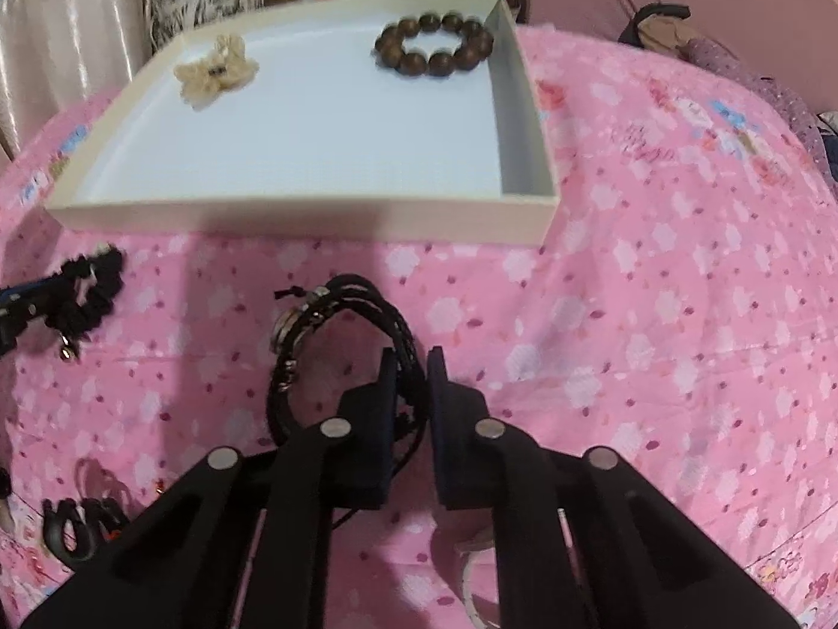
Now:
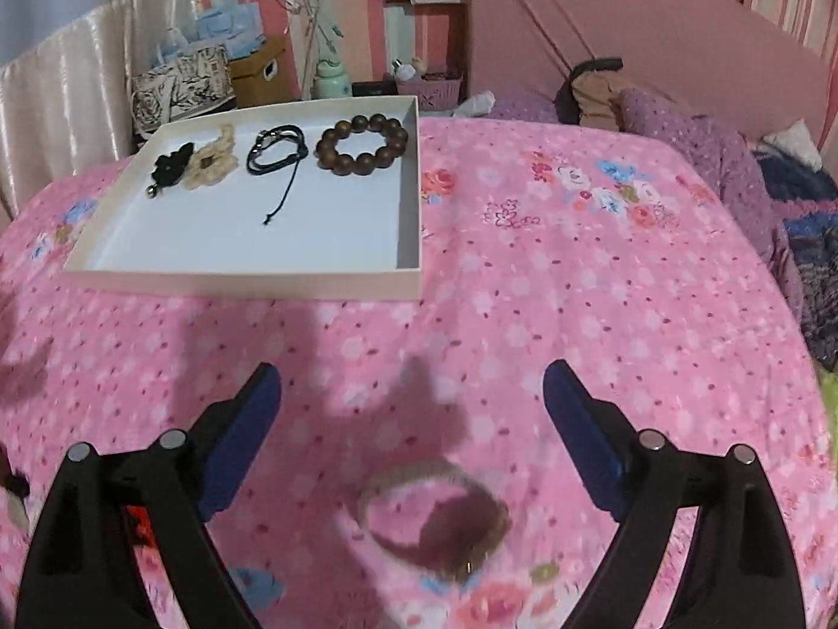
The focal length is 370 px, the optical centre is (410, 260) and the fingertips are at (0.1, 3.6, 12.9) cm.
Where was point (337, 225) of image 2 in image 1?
[410, 136]
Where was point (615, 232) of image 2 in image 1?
[747, 183]
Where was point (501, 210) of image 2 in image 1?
[628, 136]
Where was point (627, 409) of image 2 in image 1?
[771, 410]
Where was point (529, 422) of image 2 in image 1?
[681, 430]
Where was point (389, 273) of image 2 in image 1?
[504, 203]
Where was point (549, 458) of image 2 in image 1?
[697, 480]
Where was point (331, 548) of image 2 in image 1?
[404, 615]
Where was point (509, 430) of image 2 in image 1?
[658, 441]
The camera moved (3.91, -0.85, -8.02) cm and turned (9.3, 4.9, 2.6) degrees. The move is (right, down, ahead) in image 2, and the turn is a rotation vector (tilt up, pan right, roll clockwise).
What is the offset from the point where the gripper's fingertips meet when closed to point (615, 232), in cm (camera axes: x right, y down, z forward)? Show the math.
Same point in image 1: (747, 183)
Lens distortion: too large to triangulate
Depth by eye ≈ 27.1 cm
Right of the camera ≈ 16.9 cm
Down from the camera ≈ -2.3 cm
From the fingertips = (right, down, depth) - fingertips = (16.9, -2.3, 27.1) - (0.1, 3.6, 12.9) = (16.8, -5.9, 14.2) cm
Between the fingers? no
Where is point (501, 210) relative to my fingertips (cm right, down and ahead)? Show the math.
Same point in image 1: (628, 136)
Lens distortion: too large to triangulate
Depth by eye ≈ 28.8 cm
Right of the camera ≈ 7.3 cm
Down from the camera ≈ -4.0 cm
From the fingertips = (right, down, depth) - fingertips = (7.3, -4.0, 28.8) - (0.1, 3.6, 12.9) = (7.2, -7.6, 15.9) cm
Between the fingers? no
